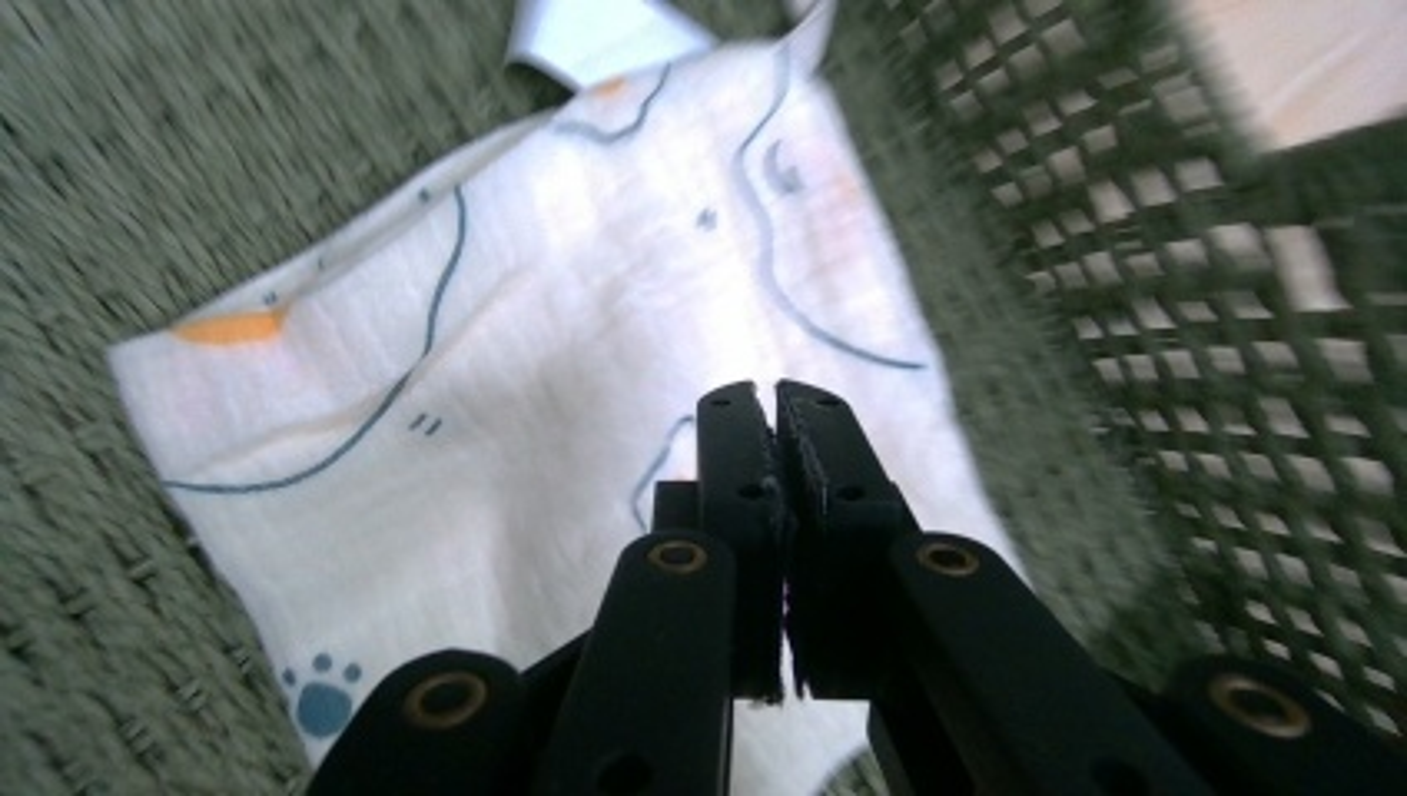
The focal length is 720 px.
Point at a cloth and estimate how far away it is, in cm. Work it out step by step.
Position in the image: (413, 409)
Endpoints: (204, 544), (909, 286)
Apparent size = √((909 − 204)² + (544 − 286)²) = 751 px
Real size ≈ 14.9 cm
Distance = focal length × real size ÷ apparent size = 720 × 14.9 ÷ 751 = 14.3 cm
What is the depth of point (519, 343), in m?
0.137
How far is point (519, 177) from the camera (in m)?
0.133
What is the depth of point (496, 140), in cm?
14.0
